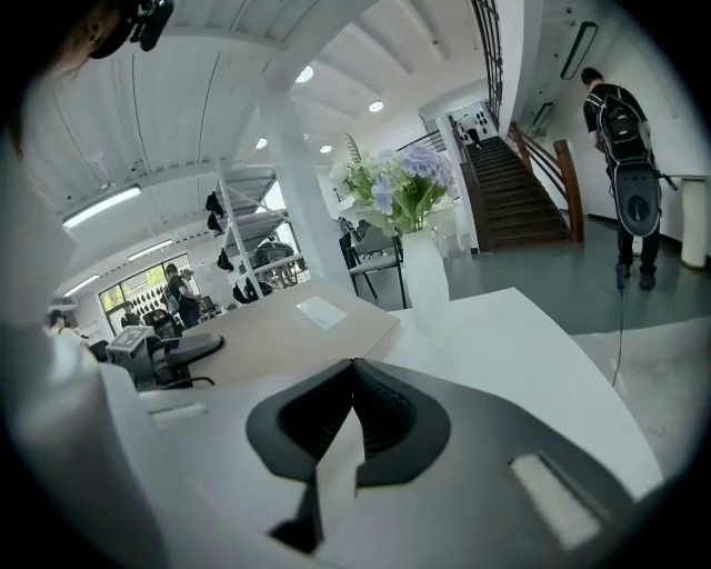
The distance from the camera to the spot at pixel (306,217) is 117.0 centimeters.
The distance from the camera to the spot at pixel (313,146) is 558.8 centimeters.
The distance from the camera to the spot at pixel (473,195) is 183.5 centimeters.
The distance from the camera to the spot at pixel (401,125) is 491.4 centimeters.
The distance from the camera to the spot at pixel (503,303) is 31.2 centimeters.
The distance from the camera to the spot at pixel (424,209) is 22.4 centimeters.
